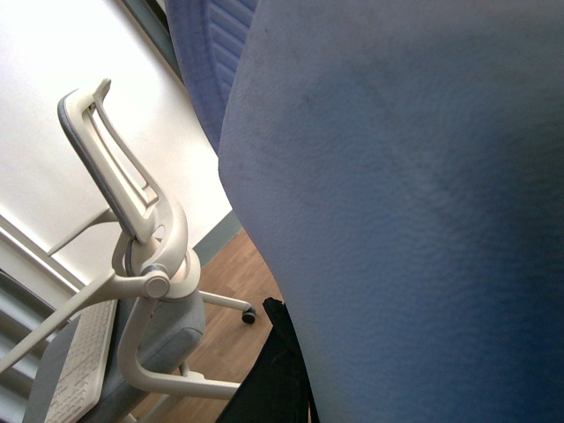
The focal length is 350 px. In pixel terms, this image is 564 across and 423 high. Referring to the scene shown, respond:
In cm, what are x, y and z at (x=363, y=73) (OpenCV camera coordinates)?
(1.7, -2.9, 7.2)

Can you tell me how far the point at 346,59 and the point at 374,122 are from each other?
16 mm

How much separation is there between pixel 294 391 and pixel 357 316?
0.018m

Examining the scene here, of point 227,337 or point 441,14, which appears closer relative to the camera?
point 441,14

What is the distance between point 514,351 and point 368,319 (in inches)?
0.91

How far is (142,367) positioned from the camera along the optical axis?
1.974 feet

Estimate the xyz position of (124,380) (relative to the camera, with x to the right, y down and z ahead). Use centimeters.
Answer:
(-26.9, 28.1, 59.9)

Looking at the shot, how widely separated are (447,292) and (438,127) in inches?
1.15

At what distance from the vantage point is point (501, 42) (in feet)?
0.201

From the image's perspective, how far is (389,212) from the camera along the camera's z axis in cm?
6.6

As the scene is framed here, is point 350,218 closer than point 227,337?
Yes

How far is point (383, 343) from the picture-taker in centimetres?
6.3

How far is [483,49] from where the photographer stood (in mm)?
62

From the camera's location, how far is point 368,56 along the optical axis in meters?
0.071

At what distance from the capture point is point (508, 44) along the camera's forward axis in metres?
0.061

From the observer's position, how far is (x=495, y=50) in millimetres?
61

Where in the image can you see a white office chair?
[133, 256]
